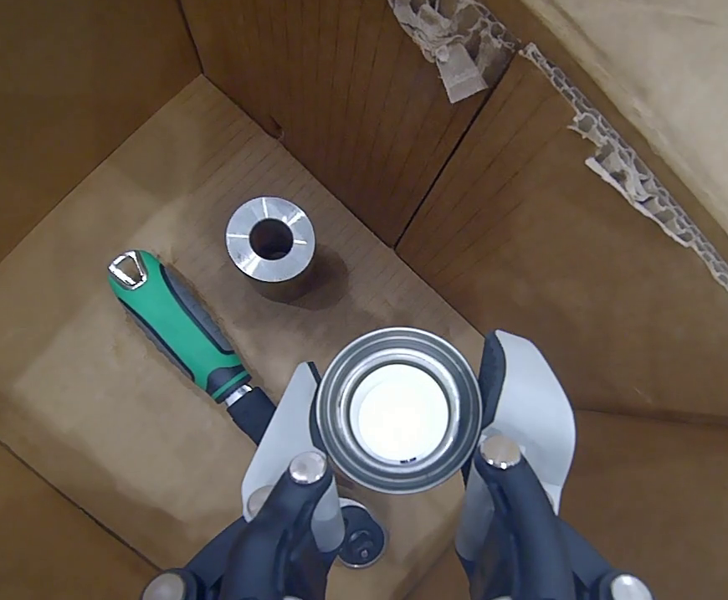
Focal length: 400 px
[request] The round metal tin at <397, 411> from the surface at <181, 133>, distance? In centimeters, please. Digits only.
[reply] 21.7
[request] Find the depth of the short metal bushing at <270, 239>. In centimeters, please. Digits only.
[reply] 20.1
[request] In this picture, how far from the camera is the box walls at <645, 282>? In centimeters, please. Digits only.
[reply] 11.1
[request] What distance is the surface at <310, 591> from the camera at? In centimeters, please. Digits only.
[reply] 7.2
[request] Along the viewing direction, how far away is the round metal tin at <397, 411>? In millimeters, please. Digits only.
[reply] 90
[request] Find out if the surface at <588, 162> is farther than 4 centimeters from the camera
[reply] yes
